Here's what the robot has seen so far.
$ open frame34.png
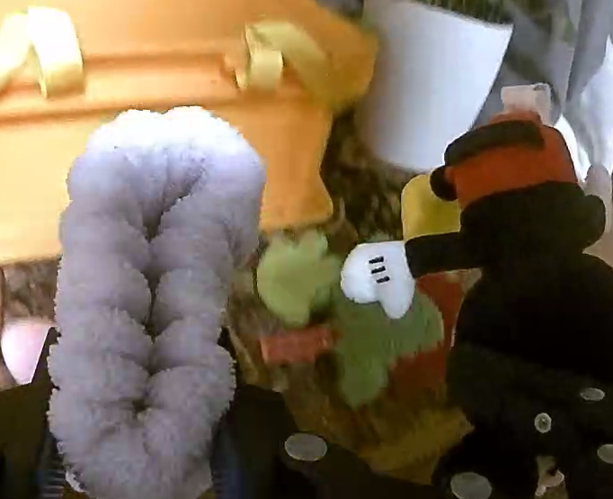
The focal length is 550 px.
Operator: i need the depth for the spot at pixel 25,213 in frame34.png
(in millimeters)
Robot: 299 mm
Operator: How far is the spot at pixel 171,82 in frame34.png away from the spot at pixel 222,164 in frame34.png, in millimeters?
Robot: 181 mm
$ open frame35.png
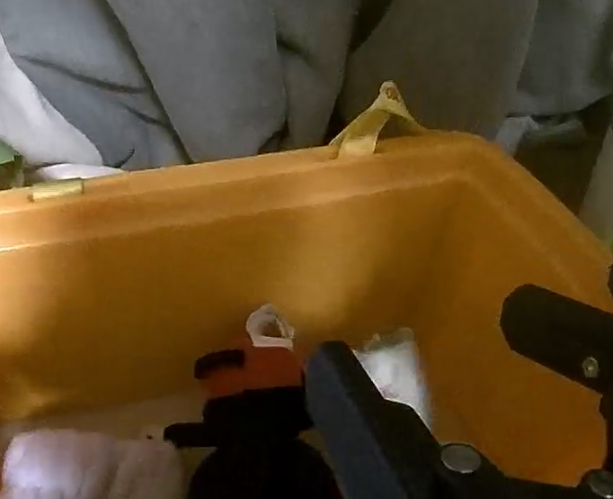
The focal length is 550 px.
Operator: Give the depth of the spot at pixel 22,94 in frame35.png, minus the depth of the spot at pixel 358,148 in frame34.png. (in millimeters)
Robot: -226 mm
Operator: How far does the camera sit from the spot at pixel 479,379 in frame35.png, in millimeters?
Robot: 291 mm
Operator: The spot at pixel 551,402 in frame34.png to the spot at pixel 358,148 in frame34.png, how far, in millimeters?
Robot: 415 mm
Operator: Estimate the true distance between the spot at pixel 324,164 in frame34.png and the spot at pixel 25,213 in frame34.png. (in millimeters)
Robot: 266 mm
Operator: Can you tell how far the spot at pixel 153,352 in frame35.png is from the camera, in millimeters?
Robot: 253 mm
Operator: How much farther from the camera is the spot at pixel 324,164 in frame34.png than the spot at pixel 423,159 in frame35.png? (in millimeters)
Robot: 219 mm
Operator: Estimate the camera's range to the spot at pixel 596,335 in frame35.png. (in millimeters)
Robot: 122 mm
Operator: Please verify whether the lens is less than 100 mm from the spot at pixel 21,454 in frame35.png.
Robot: No
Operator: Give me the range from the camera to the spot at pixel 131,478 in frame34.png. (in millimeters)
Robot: 81 mm
